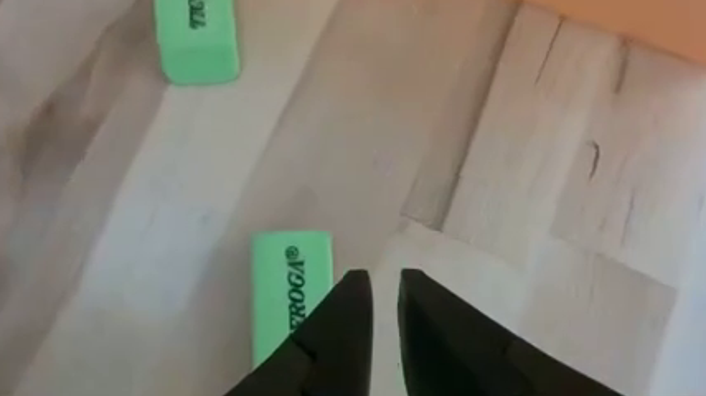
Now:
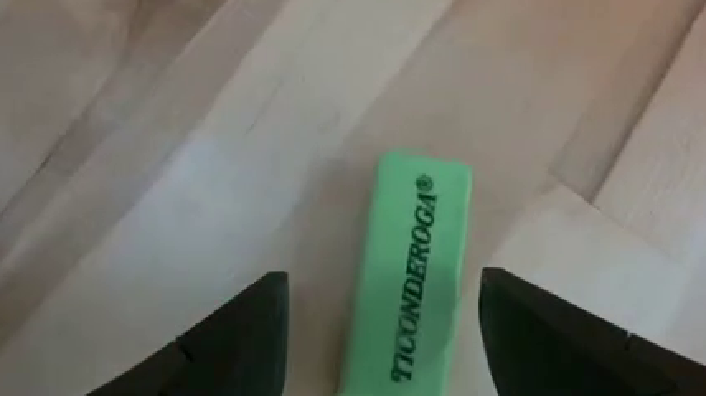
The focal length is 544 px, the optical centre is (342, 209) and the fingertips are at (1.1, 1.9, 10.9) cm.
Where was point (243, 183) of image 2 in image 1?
[144, 285]
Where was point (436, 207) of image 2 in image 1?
[304, 270]
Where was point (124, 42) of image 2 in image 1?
[19, 181]
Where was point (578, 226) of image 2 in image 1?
[431, 254]
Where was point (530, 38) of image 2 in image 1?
[365, 106]
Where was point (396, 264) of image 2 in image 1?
[279, 326]
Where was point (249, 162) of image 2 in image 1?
[146, 265]
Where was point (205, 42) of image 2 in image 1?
[89, 167]
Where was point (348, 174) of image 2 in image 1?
[229, 259]
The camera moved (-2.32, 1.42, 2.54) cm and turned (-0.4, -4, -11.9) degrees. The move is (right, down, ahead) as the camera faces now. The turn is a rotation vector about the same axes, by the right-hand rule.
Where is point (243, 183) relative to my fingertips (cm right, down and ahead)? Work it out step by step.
Same point in image 1: (144, 285)
Lens distortion: small
Corrected for the turn = (144, 285) rotated by (0.4, 4, 11.9) degrees = (175, 242)
Shift in x = 175 - 243 = -68 px
Pixels from centre = 175 - 342 = -167 px
Depth = (focal length · move right - pixels from centre · move ahead) / shift = (544 · (-2.32) - (-167) · 2.54) / (-68) = (-1262.08 - (-424.18)) / (-68) = -837.9 / (-68) = 12.3 cm
Right of the camera = (x - centre x) · depth / focal length = (243 - 342) · 12.3 / 544 = -2.2 cm
Down from the camera = (y - centre y) · depth / focal length = (183 - 209) · 12.3 / 544 = -0.6 cm
Offset = (right, down, depth) - fingertips = (-2.2, -0.6, 12.3) - (1.1, 1.9, 10.9) = (-3.3, -2.5, 1.4) cm
Would the fingertips close on that exact spot? no
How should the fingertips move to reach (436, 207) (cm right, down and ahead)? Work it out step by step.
Same point in image 1: (304, 270)
Lens distortion: small
Corrected for the turn = (304, 270) rotated by (0.4, 4, 11.9) degrees = (330, 261)
Shift in x = 330 - 436 = -106 px
Pixels from centre = 330 - 342 = -12 px
Depth = (focal length · move right - pixels from centre · move ahead) / shift = (544 · (-2.32) - (-12) · 2.54) / (-106) = (-1262.08 - (-30.48)) / (-106) = -1231.6 / (-106) = 11.6 cm
Right of the camera = (x - centre x) · depth / focal length = (436 - 342) · 11.6 / 544 = 2.0 cm
Down from the camera = (y - centre y) · depth / focal length = (207 - 209) · 11.6 / 544 = 0.0 cm
Offset = (right, down, depth) - fingertips = (2.0, 0.0, 11.6) - (1.1, 1.9, 10.9) = (0.9, -1.9, 0.7) cm
Would the fingertips close on that exact spot? maybe
